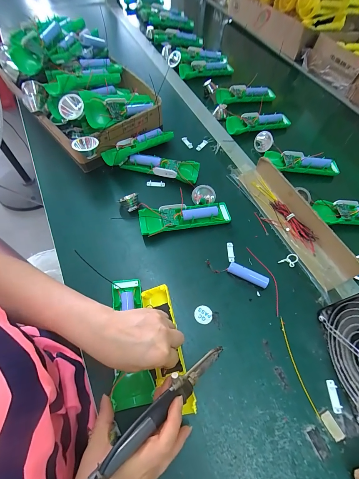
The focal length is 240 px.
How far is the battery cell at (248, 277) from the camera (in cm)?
38.7
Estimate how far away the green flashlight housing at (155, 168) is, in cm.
48.5
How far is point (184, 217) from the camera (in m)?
0.41
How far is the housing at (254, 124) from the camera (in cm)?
58.8
